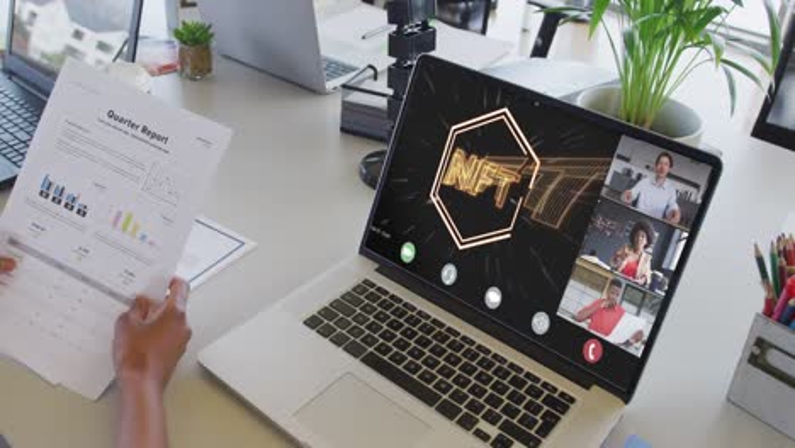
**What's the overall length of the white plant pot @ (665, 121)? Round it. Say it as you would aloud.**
eighteen centimetres

